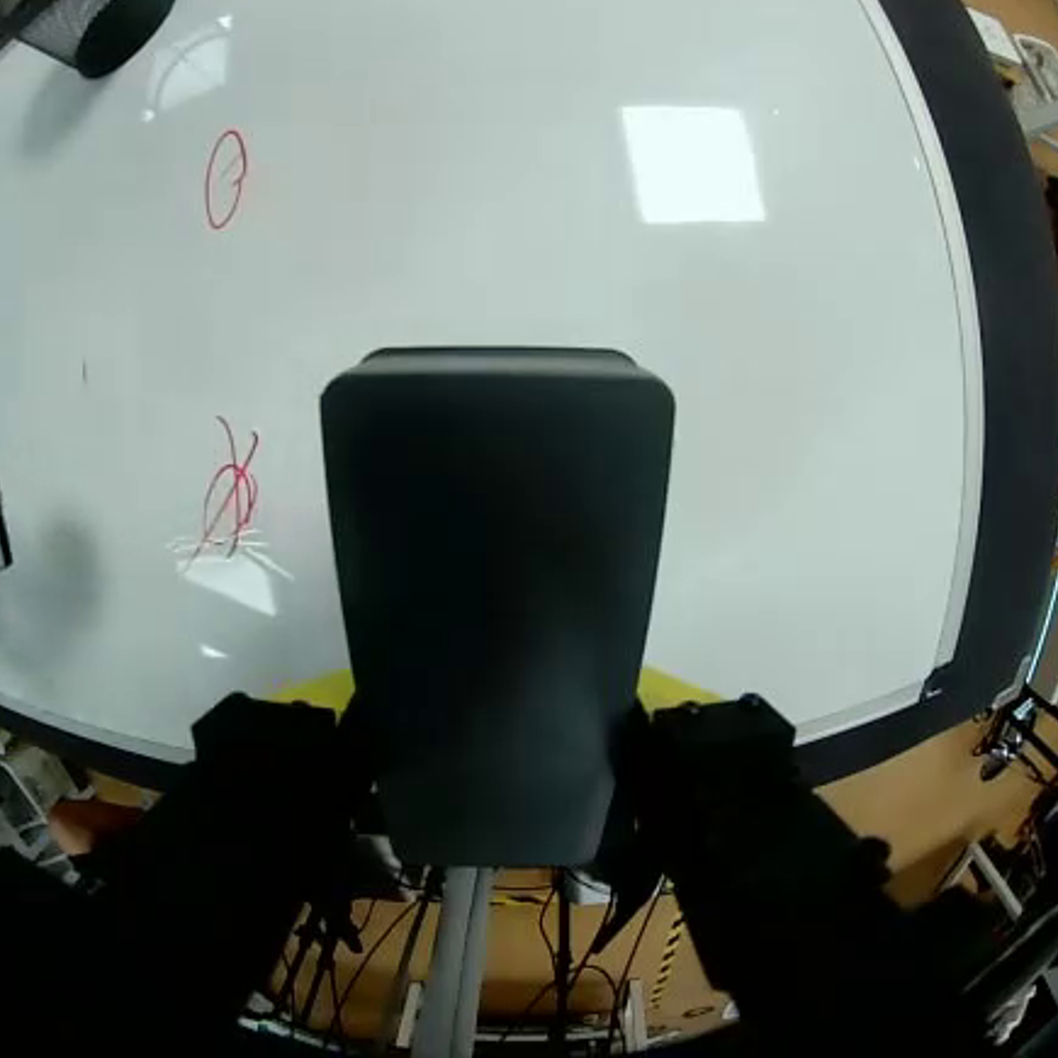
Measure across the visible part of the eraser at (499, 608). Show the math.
Real size ≈ 5.1 cm
Edge pixels: (341, 608), (650, 608)
Size in the image = 650 − 341 = 309 px
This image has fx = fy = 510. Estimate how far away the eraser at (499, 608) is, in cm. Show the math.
Distance = focal length × real size / size in the image = 510 × 5.1 / 309 = 8.4 cm
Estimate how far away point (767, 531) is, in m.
0.189
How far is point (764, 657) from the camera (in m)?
0.201
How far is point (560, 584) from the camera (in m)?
0.078
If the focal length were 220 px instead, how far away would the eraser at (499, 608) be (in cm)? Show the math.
Distance = focal length × real size / size in the image = 220 × 5.1 / 309 = 3.6 cm
